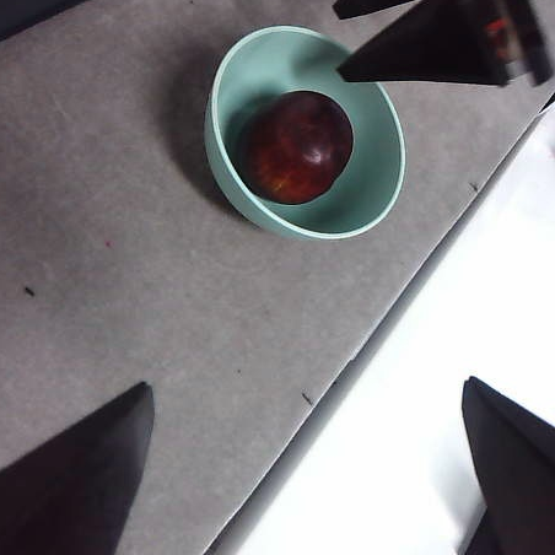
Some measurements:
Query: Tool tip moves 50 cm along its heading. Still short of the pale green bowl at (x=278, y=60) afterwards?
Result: No
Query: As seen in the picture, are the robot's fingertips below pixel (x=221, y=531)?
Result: No
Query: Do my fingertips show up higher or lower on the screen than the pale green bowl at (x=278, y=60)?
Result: Lower
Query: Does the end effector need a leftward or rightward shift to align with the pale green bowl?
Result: Left
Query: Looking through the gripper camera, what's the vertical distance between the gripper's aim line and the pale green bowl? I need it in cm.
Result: Up: 6.6 cm
